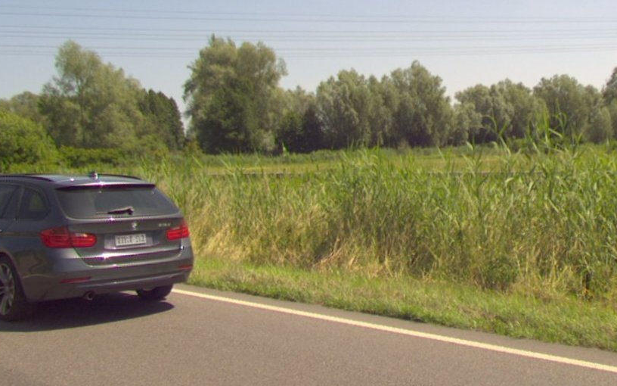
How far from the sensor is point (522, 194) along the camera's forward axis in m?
9.99

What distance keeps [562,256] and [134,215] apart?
526 centimetres

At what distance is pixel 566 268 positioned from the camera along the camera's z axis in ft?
29.3

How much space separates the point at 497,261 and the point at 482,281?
317 mm

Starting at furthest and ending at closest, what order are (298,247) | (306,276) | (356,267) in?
(298,247), (356,267), (306,276)

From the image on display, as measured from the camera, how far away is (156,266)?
6.48 m

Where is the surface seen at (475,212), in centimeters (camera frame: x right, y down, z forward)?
(228, 26, 1009)

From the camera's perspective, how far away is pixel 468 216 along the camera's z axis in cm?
990

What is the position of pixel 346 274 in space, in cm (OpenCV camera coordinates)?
(55, 109, 1049)

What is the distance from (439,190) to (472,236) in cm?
143

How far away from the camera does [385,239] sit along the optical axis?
430 inches

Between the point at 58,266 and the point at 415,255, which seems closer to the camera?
the point at 58,266

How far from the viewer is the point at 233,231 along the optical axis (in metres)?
7.00

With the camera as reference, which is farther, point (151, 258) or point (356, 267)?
point (356, 267)

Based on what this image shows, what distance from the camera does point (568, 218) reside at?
982cm

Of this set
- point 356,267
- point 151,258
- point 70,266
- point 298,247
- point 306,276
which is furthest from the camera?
point 298,247

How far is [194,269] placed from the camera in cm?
672

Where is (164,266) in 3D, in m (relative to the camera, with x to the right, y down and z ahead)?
(-1.18, 0.58, 6.45)

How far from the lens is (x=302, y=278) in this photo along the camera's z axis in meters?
9.85

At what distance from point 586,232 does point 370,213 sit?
3.38 meters

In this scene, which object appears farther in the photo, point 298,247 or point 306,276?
point 298,247

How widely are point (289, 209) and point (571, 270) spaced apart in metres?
5.61

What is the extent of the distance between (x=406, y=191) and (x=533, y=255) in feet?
9.47
